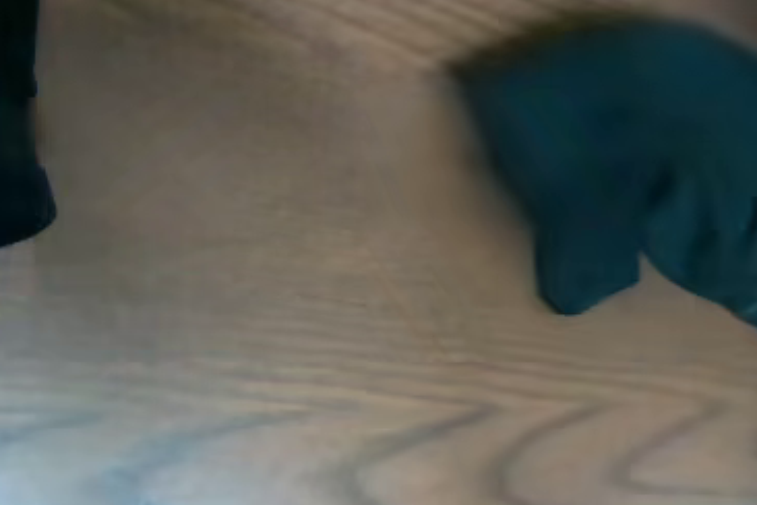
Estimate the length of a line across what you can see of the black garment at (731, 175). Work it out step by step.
True size ≈ 16.6 cm
Edge pixels: (715, 302), (748, 51)
Size in pixels = √((748 - 715)² + (302 - 51)²) = 253 px
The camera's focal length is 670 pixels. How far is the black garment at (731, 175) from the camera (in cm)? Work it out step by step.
Depth = focal length × true size / size in pixels = 670 × 16.6 / 253 = 44.0 cm
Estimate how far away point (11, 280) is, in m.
0.289
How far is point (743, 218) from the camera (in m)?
0.430
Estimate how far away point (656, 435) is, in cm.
44.6
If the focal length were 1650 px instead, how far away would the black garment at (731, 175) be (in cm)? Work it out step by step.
Depth = focal length × true size / size in pixels = 1650 × 16.6 / 253 = 108.3 cm
